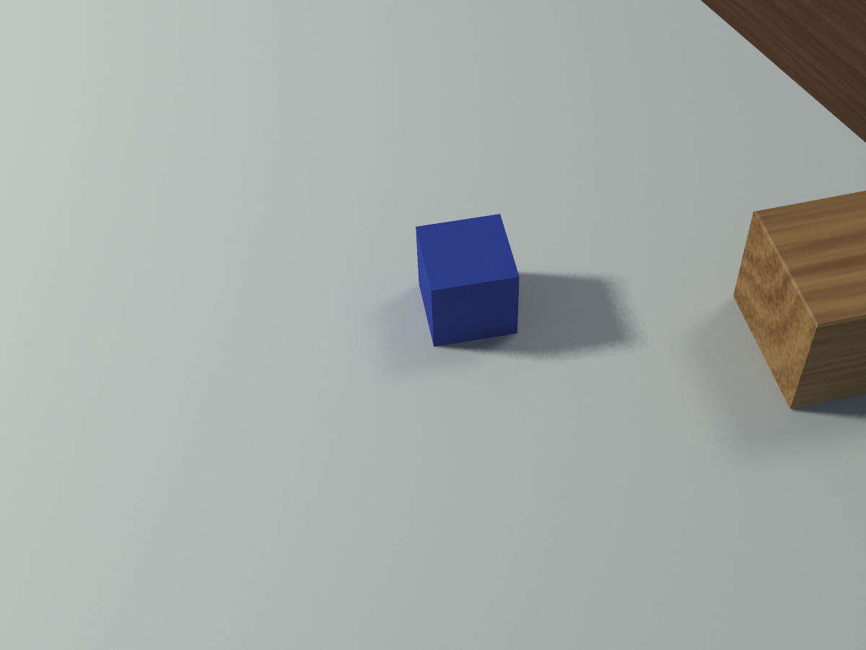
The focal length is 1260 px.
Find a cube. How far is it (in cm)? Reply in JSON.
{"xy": [468, 279], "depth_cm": 28.4}
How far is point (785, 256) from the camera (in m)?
0.27
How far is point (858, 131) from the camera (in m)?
1.37
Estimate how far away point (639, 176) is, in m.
0.33
